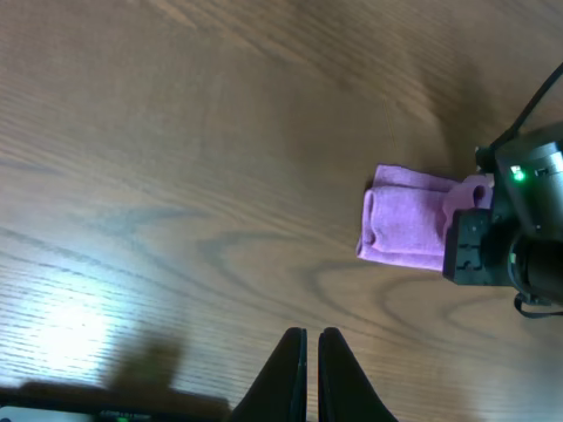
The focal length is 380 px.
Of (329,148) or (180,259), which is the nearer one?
(180,259)

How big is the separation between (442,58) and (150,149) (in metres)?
0.374

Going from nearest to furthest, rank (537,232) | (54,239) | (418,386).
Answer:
(537,232) < (54,239) < (418,386)

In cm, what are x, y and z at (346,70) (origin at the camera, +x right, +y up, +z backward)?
(7.7, 16.5, -44.3)

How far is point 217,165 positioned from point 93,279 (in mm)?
164

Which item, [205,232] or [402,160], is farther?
[402,160]

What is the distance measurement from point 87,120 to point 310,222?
0.809 feet

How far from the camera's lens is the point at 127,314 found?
0.388 meters

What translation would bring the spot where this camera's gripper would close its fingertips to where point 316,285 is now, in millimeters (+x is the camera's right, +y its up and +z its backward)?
(34, -52, -341)

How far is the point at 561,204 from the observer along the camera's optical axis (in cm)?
20.1

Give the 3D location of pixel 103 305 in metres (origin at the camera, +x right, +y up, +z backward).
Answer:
(-0.172, -0.092, -0.383)

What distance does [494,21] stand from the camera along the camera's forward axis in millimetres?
496

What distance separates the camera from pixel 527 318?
51.3 cm

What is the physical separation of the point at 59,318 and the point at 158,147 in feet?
0.617

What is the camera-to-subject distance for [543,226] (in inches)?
8.39

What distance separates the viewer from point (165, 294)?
0.397 metres

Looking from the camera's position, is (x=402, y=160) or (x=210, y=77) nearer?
(x=210, y=77)

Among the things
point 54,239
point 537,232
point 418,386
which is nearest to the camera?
point 537,232

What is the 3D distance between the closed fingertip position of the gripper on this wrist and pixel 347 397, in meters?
0.036

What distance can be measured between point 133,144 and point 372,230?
276mm

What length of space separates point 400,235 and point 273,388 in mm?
418

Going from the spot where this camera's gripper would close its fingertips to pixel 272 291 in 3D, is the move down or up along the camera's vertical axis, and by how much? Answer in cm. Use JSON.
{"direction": "down", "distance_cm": 5.5}

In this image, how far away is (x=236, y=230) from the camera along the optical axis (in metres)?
0.413

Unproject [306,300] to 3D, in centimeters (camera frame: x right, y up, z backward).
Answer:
(2.9, -10.2, -43.3)

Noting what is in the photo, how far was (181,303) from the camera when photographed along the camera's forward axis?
400mm

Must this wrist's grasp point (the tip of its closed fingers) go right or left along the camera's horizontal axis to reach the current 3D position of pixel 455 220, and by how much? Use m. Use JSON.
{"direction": "right", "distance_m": 0.143}

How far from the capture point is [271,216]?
42.3 cm
